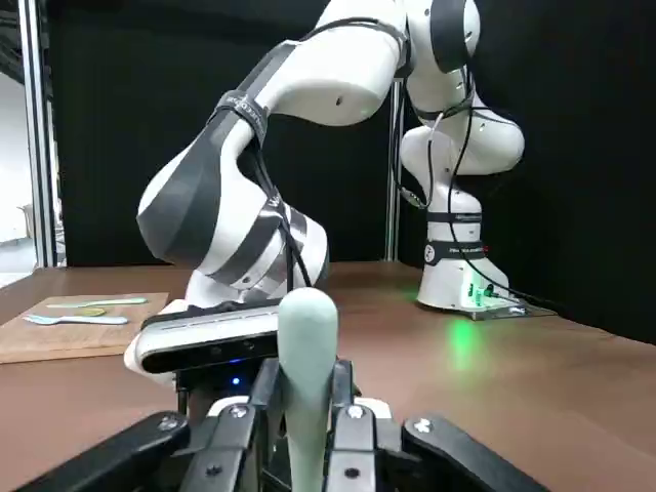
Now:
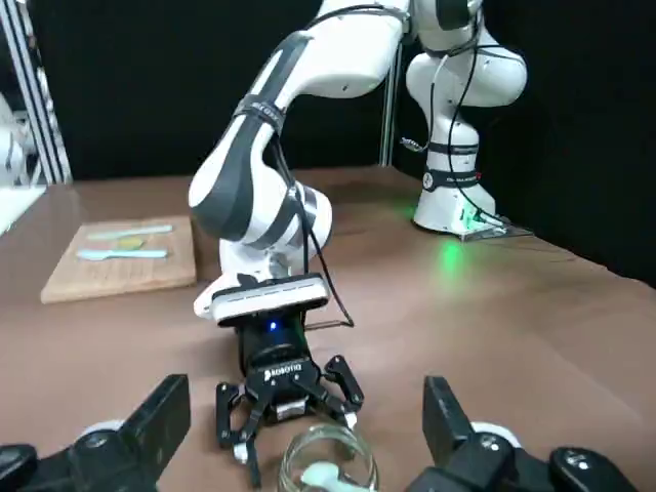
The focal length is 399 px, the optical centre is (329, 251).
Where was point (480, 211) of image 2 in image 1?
[491, 284]
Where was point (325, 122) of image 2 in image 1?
[328, 215]
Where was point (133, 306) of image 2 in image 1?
[63, 371]
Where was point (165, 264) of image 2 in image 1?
[120, 330]
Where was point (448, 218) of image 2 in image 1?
[455, 294]
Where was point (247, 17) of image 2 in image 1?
hidden
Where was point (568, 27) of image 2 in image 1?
[560, 97]
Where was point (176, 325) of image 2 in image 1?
[105, 391]
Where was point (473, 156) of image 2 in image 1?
[477, 225]
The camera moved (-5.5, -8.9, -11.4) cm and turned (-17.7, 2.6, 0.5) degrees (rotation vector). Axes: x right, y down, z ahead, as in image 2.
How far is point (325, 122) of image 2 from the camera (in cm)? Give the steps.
Same point in image 1: (328, 215)
Lens distortion: small
Without the rotation = (328, 215) rotated by (17.7, -2.6, -0.5) degrees = (308, 83)
Parallax in y = 83 - 122 = -39 px
Pixels from centre = 83 - 251 = -168 px
Depth = (focal length * move down - pixels from centre * move ahead) / parallax = (399 * (-8.9) - (-168) * (-11.4)) / (-39) = (-3551.1 - 1915.2) / (-39) = -5466.3 / (-39) = 140.2 cm
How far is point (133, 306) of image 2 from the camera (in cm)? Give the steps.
Same point in image 1: (63, 371)
Lens distortion: small
Without the rotation = (63, 371) rotated by (17.7, -2.6, -0.5) degrees = (49, 248)
Parallax in x = 49 - 133 = -84 px
Pixels from centre = 49 - 329 = -280 px
Depth = (focal length * move right - pixels from centre * move ahead) / parallax = (399 * (-5.5) - (-280) * (-11.4)) / (-84) = (-2194.5 - 3192) / (-84) = -5386.5 / (-84) = 64.1 cm
